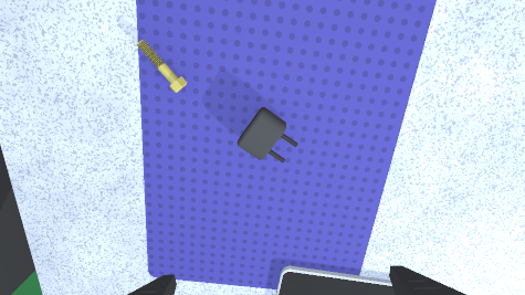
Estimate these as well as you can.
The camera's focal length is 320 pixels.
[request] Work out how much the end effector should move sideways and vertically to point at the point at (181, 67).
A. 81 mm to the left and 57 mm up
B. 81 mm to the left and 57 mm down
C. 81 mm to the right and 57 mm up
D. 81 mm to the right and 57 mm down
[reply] A
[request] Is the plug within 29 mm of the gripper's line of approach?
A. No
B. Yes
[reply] B
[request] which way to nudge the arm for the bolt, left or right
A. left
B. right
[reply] A
